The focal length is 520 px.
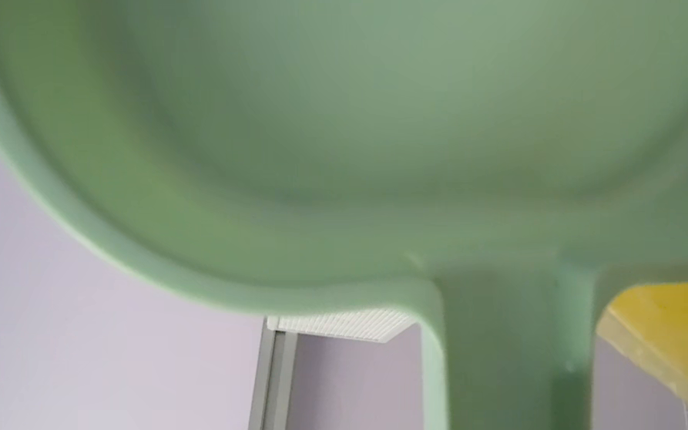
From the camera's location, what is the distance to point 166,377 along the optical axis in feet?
1.515

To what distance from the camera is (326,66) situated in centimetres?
8.6

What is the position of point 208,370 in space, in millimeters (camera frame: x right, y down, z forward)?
(-113, 127, 464)

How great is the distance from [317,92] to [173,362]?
42.7cm

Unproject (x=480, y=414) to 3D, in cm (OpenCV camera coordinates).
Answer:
(2.3, 3.1, 8.3)

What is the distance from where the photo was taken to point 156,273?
6.7 cm

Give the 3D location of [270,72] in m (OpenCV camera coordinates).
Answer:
(-0.010, -0.020, 0.085)

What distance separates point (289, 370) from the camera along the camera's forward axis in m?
0.438

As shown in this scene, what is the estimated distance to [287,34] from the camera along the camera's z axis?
8.4 centimetres

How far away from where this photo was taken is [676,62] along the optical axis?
9.9 centimetres

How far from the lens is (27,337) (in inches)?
18.37

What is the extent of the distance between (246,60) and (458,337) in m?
0.051

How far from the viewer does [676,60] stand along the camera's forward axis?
0.327 ft

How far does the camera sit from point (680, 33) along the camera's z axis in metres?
0.099
